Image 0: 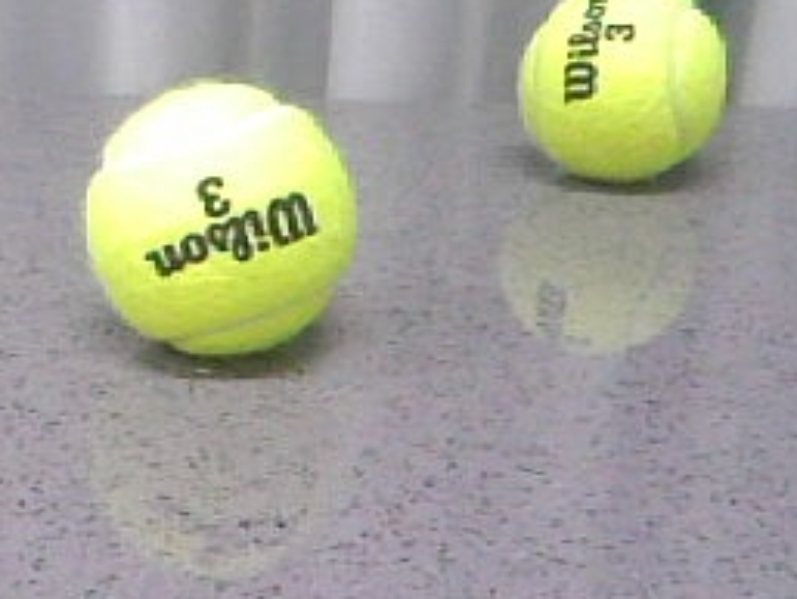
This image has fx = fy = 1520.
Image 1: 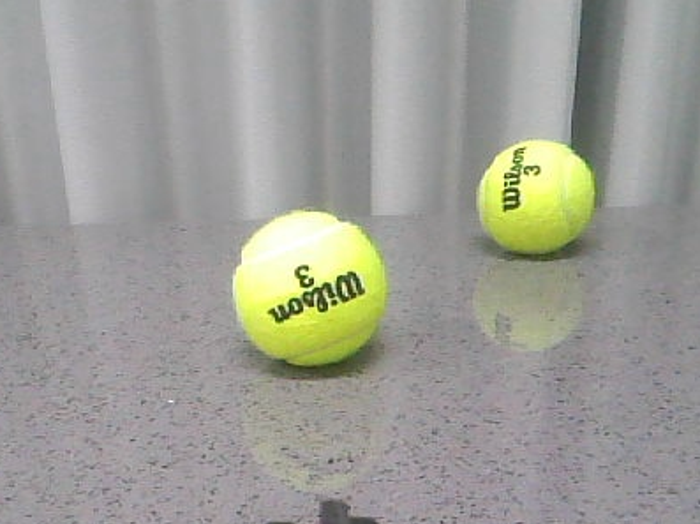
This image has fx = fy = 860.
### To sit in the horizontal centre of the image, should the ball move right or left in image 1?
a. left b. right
a

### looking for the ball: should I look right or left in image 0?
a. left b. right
a

